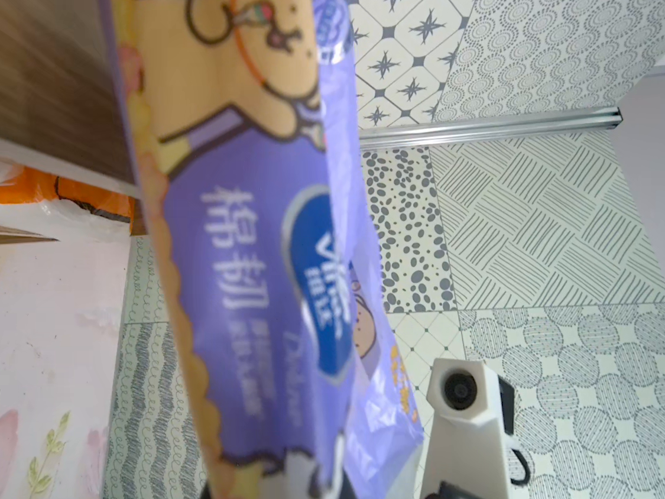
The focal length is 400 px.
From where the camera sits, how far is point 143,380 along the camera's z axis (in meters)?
0.724

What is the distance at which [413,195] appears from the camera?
32.33 inches

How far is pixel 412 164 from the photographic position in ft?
2.765

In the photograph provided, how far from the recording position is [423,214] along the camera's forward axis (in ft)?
2.648

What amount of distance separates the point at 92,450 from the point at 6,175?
0.553 metres

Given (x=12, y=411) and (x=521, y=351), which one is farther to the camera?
(x=521, y=351)

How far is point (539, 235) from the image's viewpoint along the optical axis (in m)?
0.788

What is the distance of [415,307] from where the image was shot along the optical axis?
2.470 ft

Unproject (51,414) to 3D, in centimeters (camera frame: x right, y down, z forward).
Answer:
(-37.7, 20.7, 49.5)

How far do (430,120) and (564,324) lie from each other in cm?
41.6

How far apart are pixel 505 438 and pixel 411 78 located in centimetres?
59.5

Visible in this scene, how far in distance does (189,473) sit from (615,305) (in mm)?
767

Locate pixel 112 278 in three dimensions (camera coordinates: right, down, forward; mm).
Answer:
(-388, 48, 653)

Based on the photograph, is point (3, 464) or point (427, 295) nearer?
point (3, 464)

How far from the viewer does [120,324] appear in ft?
2.198

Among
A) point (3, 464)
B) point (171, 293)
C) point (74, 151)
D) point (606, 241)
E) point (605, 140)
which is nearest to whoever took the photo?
point (171, 293)

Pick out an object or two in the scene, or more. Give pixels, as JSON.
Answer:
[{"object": "pack", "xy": [255, 259]}]

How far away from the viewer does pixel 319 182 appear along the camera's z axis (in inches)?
2.17
